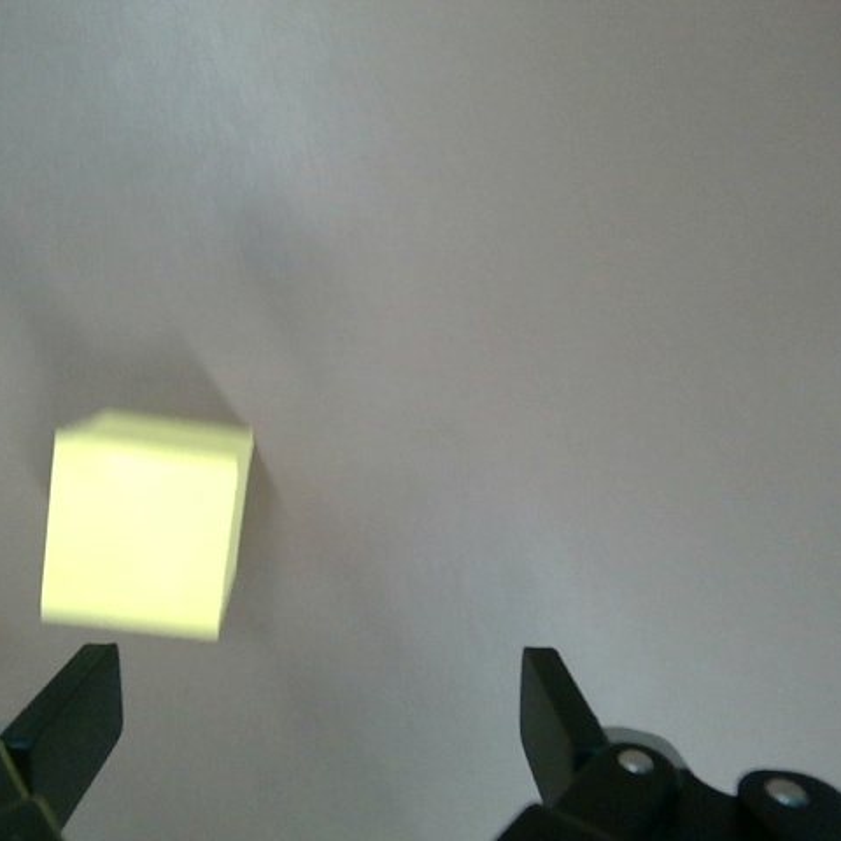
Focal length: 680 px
[request] fingers -> the yellow block: lateral, vertical, depth (cm)? A rough figure will do.
[reply] Left by 6 centimetres / up by 4 centimetres / forward by 6 centimetres
